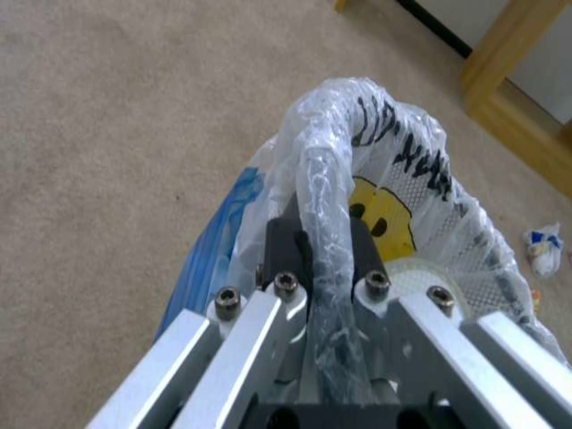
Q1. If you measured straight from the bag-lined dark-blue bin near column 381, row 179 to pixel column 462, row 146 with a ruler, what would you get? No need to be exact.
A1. 103 cm.

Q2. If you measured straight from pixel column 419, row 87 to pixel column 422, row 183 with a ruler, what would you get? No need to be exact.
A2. 110 cm.

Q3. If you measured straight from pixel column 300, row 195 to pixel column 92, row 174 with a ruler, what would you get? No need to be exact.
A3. 44 cm.

